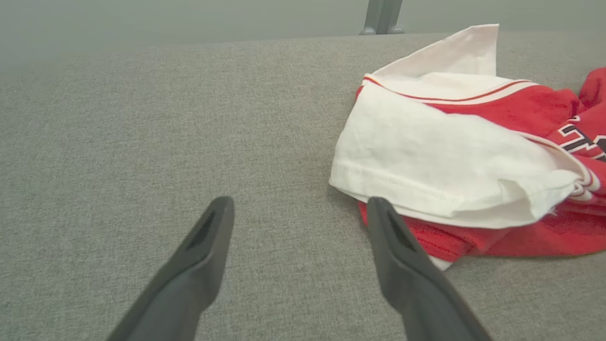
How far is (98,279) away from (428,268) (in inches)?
7.26

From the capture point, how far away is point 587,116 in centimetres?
26.7

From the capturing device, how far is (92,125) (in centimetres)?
27.0

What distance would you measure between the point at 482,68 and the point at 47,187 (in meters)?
0.379

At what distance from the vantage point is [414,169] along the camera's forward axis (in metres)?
0.200

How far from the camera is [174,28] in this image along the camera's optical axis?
0.635 m

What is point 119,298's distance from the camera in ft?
0.575

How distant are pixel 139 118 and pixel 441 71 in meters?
0.277

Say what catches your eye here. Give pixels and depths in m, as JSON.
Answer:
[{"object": "garment", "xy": [468, 159], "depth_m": 0.193}]

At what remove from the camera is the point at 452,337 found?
0.063 meters

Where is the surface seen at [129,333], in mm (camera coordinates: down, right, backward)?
(31, -32, -59)

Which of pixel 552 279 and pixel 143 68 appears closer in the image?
pixel 552 279

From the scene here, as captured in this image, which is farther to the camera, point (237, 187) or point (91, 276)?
point (237, 187)

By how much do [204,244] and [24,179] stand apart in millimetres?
231

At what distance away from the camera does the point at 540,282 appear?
7.91 inches

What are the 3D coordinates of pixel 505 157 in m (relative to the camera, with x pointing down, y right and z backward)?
(-0.007, 0.113, -0.191)

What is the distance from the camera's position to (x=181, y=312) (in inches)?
2.68

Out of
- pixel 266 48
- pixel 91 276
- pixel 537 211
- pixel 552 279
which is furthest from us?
pixel 266 48
